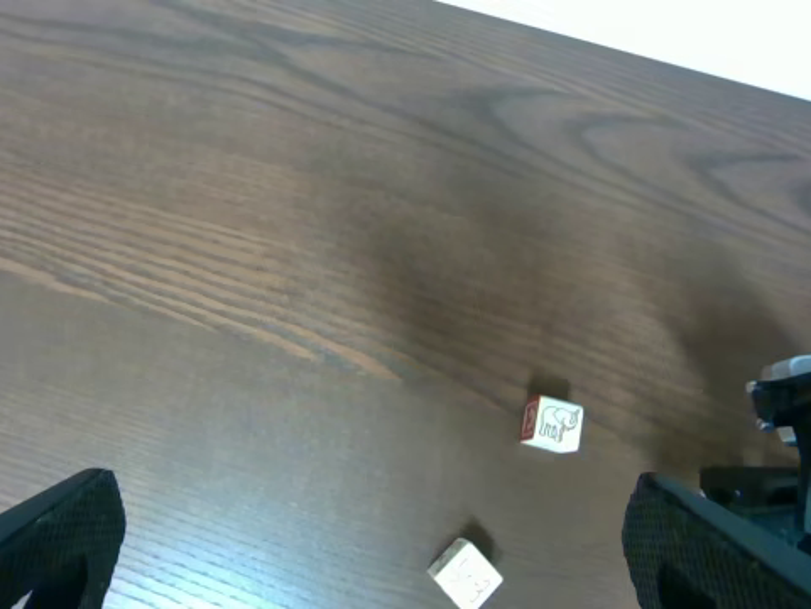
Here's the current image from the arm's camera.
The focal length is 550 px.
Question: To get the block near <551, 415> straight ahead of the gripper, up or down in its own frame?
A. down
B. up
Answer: A

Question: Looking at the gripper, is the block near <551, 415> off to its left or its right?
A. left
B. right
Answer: B

